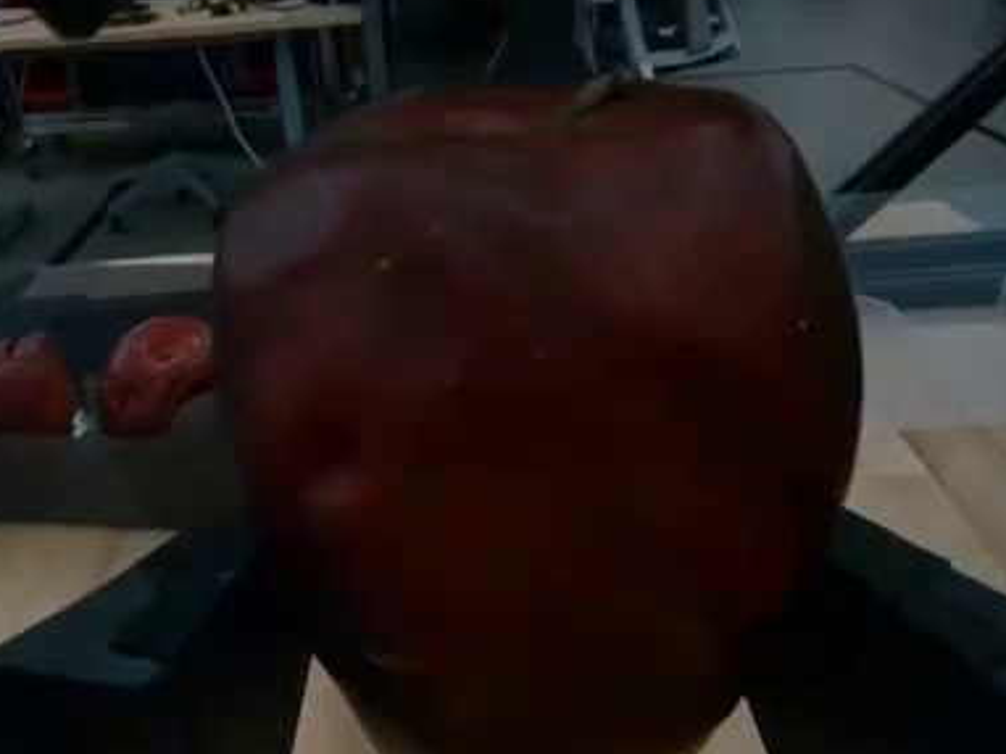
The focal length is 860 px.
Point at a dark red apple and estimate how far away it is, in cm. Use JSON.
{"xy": [541, 344], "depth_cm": 6.6}
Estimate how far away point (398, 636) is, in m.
0.072
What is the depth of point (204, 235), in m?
2.921
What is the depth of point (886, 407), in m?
0.450
